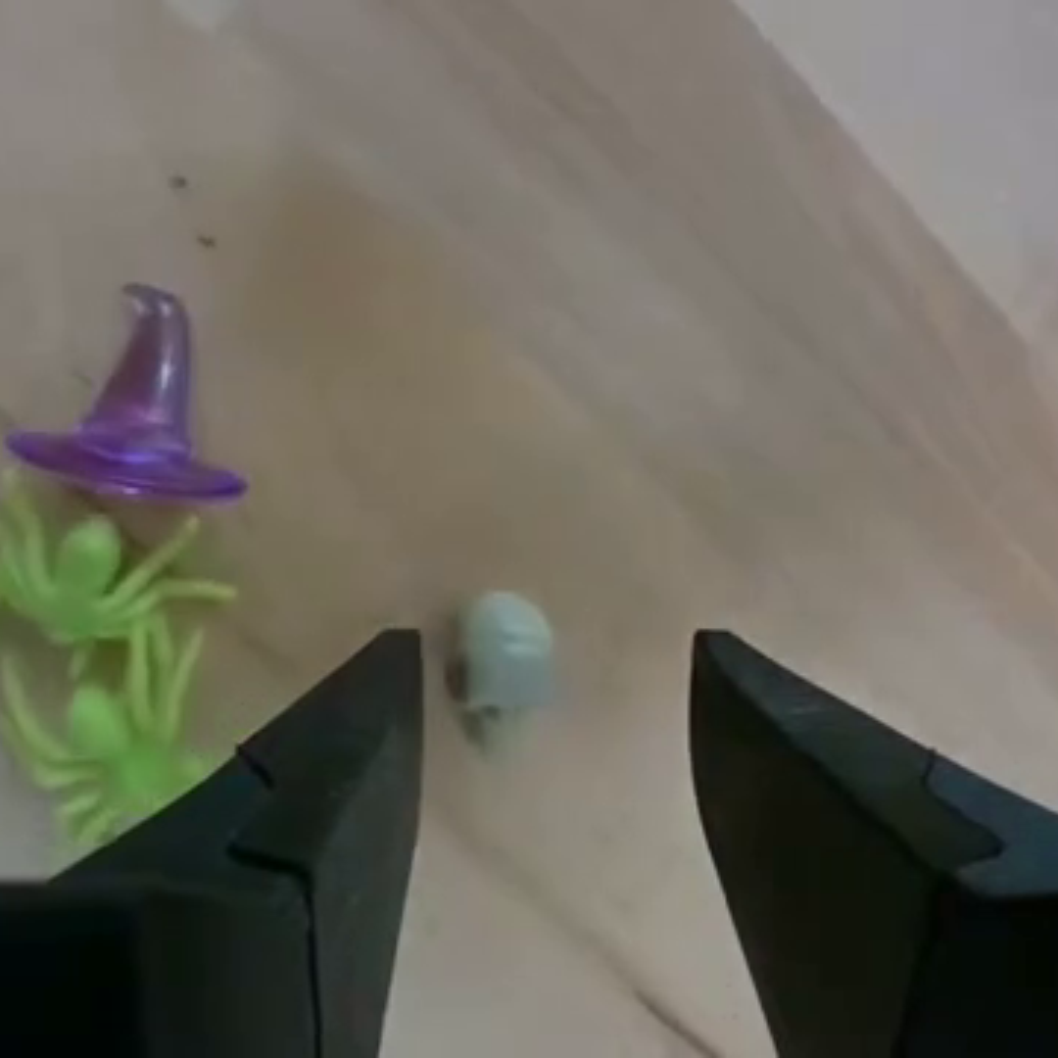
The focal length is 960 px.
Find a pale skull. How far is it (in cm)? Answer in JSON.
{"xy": [504, 659], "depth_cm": 11.7}
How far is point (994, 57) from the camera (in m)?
0.109
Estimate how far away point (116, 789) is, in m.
0.106
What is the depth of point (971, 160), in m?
0.111
